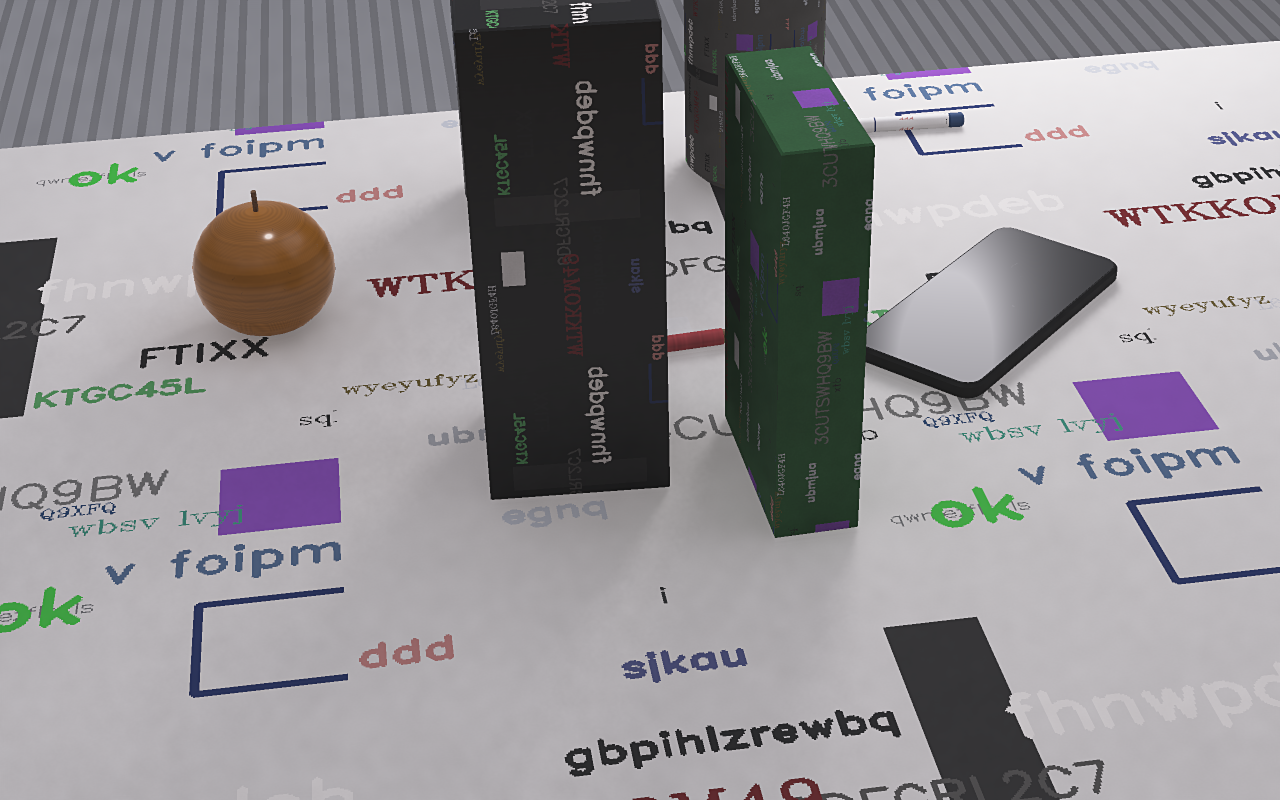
- farther object (the pen at (912,122) | the box at (567,240)): pen
- farther object (the phone at (986,311) | the spot at pixel (635,122)): phone at (986,311)
- farther object (the spot at pixel (1041,166) | the spot at pixel (342,100)): spot at pixel (342,100)
- farther object (the spot at pixel (1011,315) | the spot at pixel (571,258)): spot at pixel (1011,315)
- estimated depth of the spot at pixel (1066,288) (centimeters): 96.1
- the spot at pixel (671,172) distance from lens (centimeters): 108.9
- distance from the phone at (986,311) to the spot at pixel (1041,166) (centimeters): 17.2
